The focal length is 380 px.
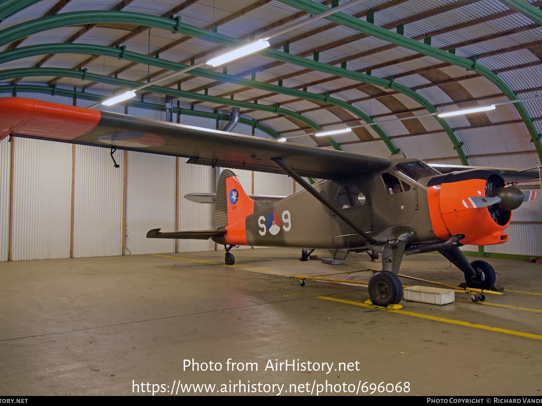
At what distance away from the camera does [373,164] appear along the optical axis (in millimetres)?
7456

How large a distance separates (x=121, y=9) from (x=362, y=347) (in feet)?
31.6

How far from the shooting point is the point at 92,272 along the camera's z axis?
1101 cm

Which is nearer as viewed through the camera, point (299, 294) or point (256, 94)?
point (299, 294)

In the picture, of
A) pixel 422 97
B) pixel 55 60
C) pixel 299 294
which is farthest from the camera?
pixel 422 97

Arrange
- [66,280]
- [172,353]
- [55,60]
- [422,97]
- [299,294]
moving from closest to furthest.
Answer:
1. [172,353]
2. [299,294]
3. [66,280]
4. [55,60]
5. [422,97]

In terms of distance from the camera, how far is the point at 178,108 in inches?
733

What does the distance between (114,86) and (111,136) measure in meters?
12.6

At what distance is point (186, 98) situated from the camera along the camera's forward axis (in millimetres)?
18033

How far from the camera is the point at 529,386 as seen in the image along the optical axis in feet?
10.6

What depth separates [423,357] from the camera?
155 inches

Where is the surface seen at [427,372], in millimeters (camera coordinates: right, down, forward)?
(1466, 1582, 3554)

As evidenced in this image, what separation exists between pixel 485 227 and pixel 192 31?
8029mm

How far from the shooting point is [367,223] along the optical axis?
24.8 feet

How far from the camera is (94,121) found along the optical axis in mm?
4970

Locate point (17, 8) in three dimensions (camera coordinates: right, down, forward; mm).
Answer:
(-3945, -3034, 5924)

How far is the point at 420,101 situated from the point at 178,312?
43.7ft

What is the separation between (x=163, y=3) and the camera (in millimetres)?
9634

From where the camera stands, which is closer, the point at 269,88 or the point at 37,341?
the point at 37,341

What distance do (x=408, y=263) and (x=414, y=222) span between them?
24.7 ft

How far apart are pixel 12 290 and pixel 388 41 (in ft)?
35.9

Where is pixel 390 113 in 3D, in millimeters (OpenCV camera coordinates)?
(5518, -4133, 17591)

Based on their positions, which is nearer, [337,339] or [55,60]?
[337,339]
